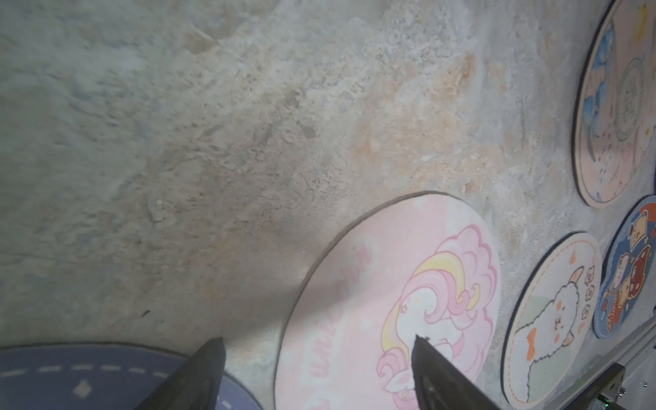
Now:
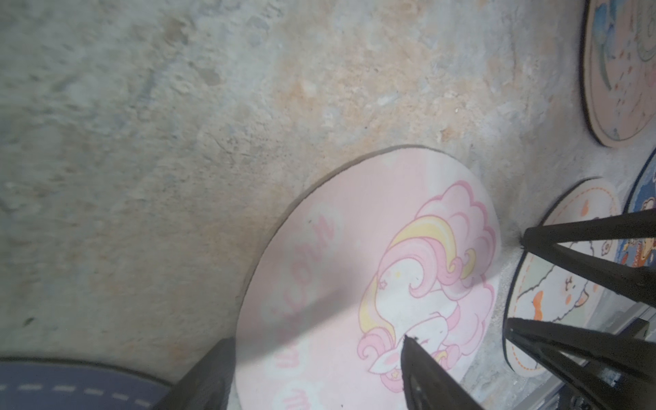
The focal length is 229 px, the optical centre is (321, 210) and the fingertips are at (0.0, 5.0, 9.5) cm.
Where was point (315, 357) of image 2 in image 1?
[342, 369]
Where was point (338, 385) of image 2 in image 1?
[357, 399]
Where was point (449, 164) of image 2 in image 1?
[465, 210]
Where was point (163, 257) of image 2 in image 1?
[251, 269]
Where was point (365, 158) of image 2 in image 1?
[401, 199]
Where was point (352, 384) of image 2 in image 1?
[369, 399]
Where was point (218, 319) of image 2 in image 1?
[280, 326]
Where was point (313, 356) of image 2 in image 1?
[340, 368]
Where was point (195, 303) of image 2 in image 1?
[266, 310]
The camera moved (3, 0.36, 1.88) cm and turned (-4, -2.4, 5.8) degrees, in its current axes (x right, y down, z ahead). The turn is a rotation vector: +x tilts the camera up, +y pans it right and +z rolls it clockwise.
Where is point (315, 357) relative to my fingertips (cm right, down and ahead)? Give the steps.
Match in image 1: (342, 369)
Lens distortion: small
Without the rotation = (342, 369) rotated by (4, 2.4, -5.8) degrees = (365, 344)
Shift in x = 365 - 315 = 50 px
Pixels from centre = 365 - 321 = 44 px
Depth = (focal length * move right - pixels from centre * move ahead) / shift = (229 * 3 - 44 * 1.88) / 50 = (687 - 82.72) / 50 = 604.28 / 50 = 12.1 cm
Right of the camera: about -0.3 cm
Down from the camera: about 7.2 cm
From the fingertips = (right, down, depth) - fingertips = (-0.3, 7.2, 12.1) - (0.0, 5.0, 9.5) = (-0.3, 2.2, 2.6) cm
Between the fingers? no
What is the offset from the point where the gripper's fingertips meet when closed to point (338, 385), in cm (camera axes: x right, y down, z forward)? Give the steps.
Match in image 1: (357, 399)
Lens distortion: small
Without the rotation = (357, 399) rotated by (4, 2.4, -5.8) degrees = (382, 370)
Shift in x = 382 - 338 = 44 px
Pixels from centre = 382 - 321 = 61 px
Depth = (focal length * move right - pixels from centre * move ahead) / shift = (229 * 3 - 61 * 1.88) / 44 = (687 - 114.68) / 44 = 572.32 / 44 = 13.0 cm
Right of the camera: about 1.0 cm
Down from the camera: about 9.3 cm
From the fingertips = (right, down, depth) - fingertips = (1.0, 9.3, 13.0) - (0.0, 5.0, 9.5) = (1.0, 4.3, 3.5) cm
Between the fingers? no
